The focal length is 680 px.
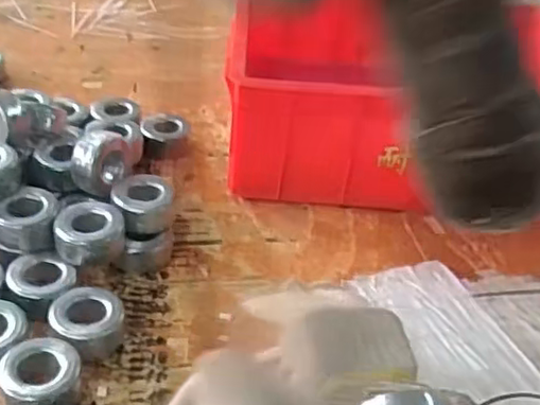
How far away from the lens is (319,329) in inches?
18.00

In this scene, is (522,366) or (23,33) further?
(23,33)

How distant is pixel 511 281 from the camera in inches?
27.95

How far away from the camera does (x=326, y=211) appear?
77.5cm

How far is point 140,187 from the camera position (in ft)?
2.171

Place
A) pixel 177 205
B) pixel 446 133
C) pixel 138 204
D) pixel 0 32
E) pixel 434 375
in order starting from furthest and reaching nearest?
pixel 0 32 > pixel 177 205 > pixel 138 204 > pixel 434 375 > pixel 446 133

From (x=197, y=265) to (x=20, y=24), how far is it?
26.61 inches

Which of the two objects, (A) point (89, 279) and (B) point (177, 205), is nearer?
(A) point (89, 279)

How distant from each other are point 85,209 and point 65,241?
0.044 metres

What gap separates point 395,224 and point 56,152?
37.6 centimetres

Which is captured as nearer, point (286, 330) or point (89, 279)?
point (286, 330)

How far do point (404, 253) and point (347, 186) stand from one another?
0.314 ft

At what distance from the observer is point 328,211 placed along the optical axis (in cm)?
77.5

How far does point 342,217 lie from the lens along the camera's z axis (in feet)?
2.514

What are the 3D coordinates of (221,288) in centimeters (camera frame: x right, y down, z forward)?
(-4.7, 8.3, 65.0)

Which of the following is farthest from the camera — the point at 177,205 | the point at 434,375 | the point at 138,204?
the point at 177,205

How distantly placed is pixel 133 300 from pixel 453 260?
0.334 meters

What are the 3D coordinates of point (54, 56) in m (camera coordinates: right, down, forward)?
(-0.337, -0.228, 1.050)

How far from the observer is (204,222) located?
729 millimetres

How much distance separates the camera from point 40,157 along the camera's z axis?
0.701 metres

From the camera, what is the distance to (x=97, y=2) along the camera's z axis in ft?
3.997

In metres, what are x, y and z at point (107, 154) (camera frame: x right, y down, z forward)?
(-0.166, -0.049, 0.687)

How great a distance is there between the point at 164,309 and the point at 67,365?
4.79 inches
